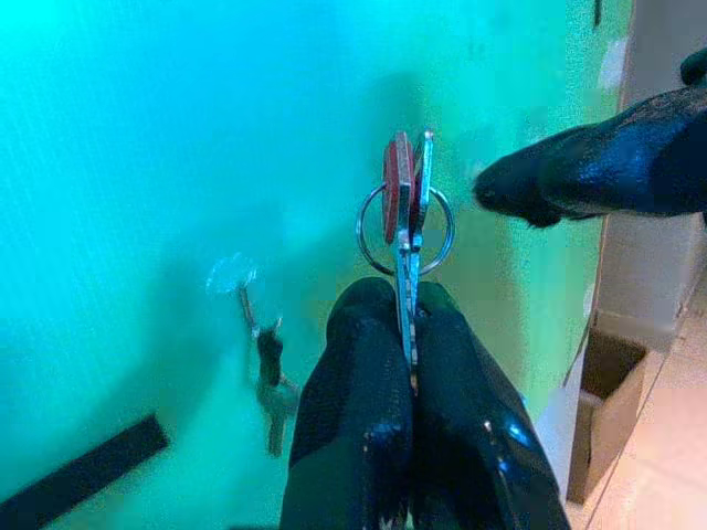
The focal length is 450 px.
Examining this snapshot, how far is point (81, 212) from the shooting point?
0.120 m

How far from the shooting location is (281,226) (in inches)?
6.53

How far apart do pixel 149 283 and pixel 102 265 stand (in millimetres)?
14

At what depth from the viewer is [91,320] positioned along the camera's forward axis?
4.99 inches

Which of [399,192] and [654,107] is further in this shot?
[654,107]

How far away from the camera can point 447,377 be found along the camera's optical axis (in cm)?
6.5

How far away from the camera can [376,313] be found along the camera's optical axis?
0.081 metres

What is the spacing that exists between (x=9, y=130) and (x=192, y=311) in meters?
0.068

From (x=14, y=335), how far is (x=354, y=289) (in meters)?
0.091

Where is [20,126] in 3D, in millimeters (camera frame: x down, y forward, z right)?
(-33, 106, -80)

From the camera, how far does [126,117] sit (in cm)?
12.2

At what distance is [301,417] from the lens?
0.066 m

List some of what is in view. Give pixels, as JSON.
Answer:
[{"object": "dark key", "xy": [270, 389]}]

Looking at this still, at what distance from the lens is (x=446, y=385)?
0.064 m

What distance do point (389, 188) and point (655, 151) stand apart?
0.064m

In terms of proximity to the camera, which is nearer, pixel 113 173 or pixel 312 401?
pixel 312 401

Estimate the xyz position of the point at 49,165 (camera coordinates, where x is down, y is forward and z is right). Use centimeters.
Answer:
(-2.5, 11.2, -7.7)

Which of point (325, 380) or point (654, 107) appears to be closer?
point (325, 380)
